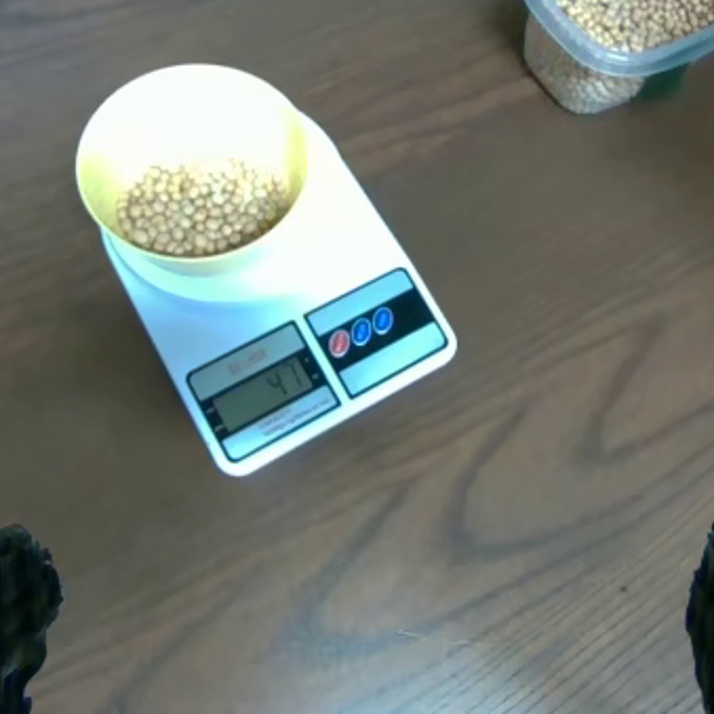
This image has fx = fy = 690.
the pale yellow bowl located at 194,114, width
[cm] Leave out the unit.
11.6
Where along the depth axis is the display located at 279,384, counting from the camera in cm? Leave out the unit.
37.3
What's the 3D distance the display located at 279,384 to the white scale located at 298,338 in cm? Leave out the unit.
2.8
